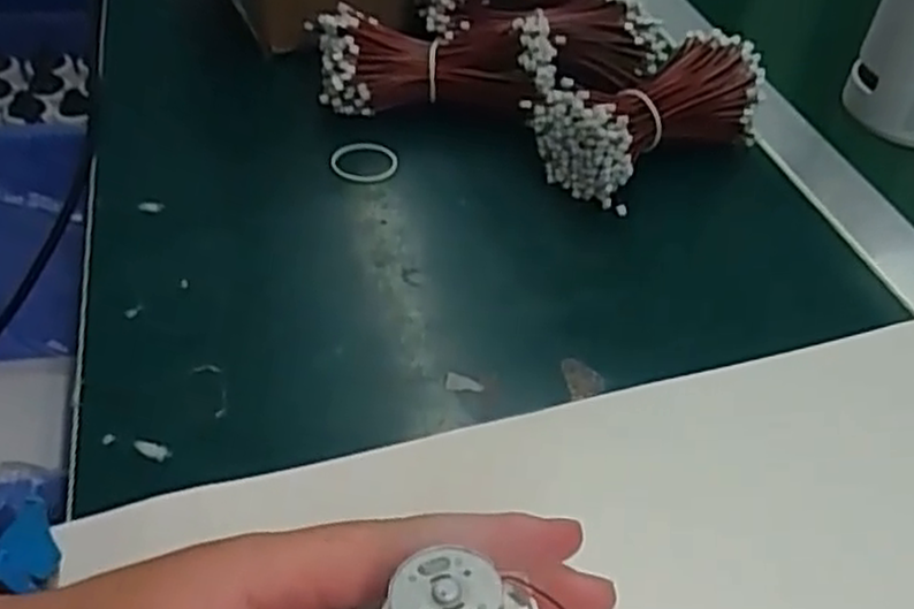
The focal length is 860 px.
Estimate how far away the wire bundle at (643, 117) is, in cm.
44.4
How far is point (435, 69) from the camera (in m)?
0.44
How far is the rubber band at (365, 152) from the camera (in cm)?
44.0
